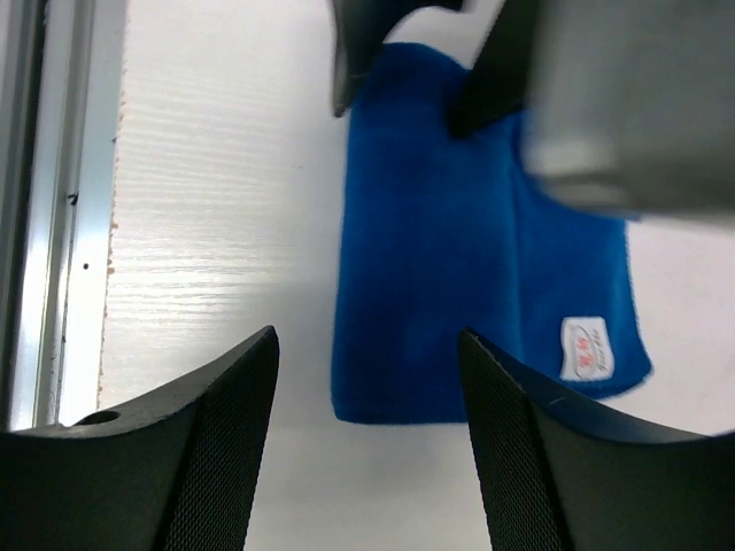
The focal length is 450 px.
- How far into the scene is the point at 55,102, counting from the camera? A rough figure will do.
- about 20 centimetres
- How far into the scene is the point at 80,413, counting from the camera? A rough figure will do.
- about 18 centimetres
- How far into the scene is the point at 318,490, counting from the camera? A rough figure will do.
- about 20 centimetres
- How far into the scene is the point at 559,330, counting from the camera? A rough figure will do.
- about 22 centimetres
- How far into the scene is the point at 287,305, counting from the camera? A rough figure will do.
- about 20 centimetres
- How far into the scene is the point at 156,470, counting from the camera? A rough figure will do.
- about 7 centimetres
